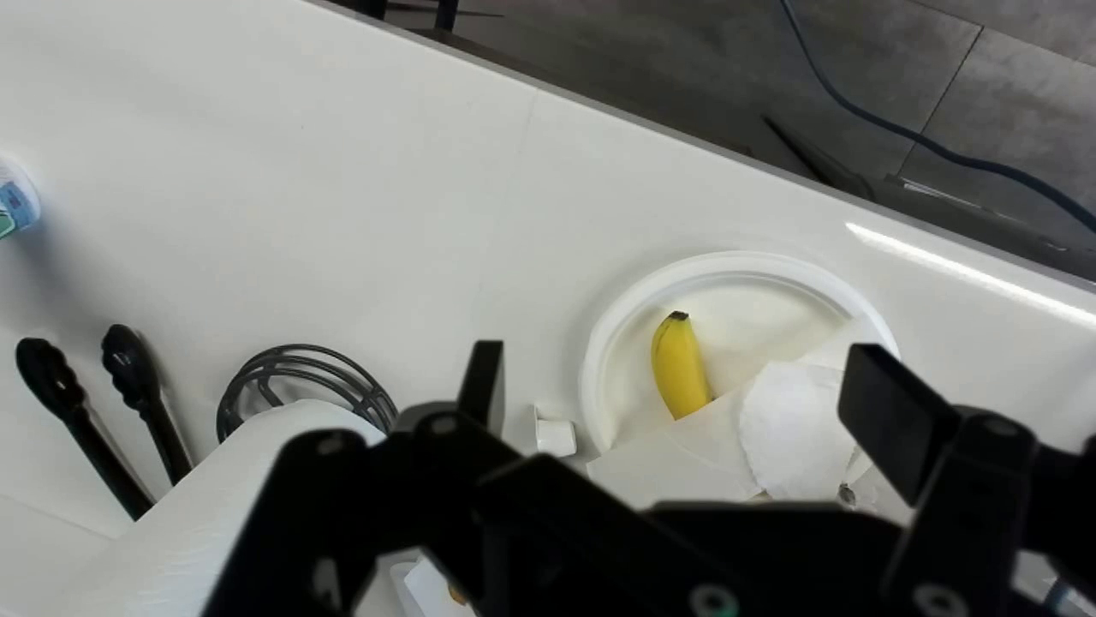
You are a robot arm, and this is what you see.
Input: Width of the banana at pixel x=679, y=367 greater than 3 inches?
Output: No.
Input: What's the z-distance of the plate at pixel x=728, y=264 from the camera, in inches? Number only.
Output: 16.6
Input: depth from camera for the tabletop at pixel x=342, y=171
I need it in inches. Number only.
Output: 18.3
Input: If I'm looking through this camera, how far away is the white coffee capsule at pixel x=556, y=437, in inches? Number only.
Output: 19.5
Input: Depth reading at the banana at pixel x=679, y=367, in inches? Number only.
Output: 17.5
